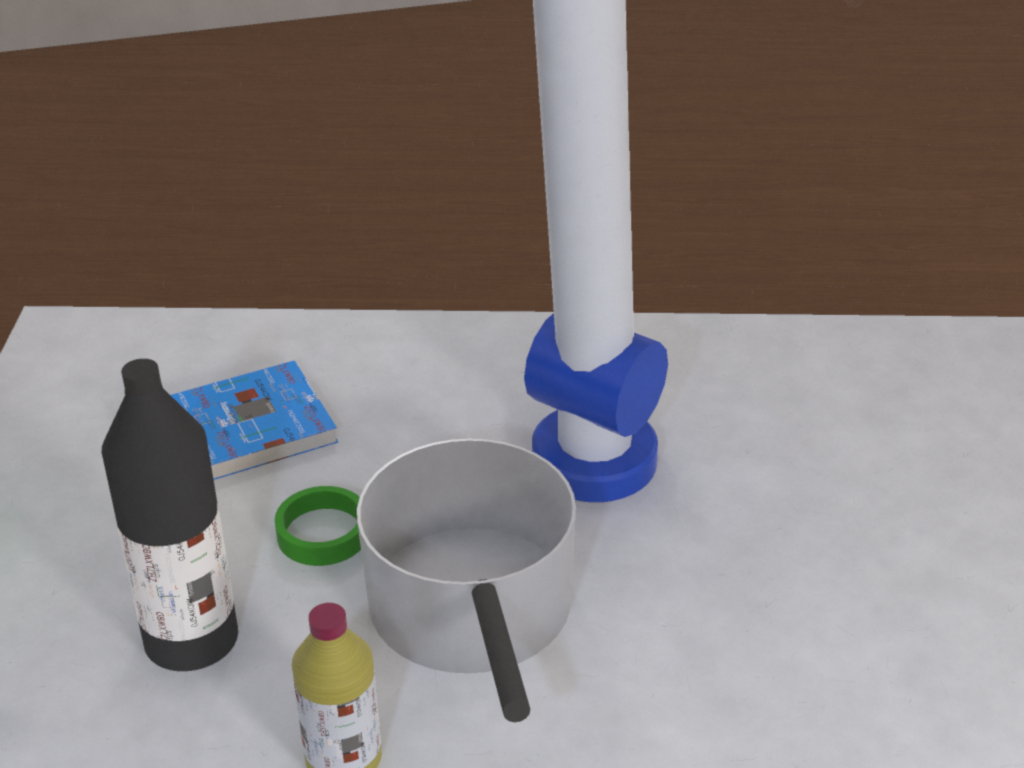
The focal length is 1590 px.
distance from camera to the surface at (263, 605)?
Looks like 1.52 metres.
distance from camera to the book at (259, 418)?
Looks like 1.72 metres.
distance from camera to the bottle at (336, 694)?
Looks like 1.28 metres.
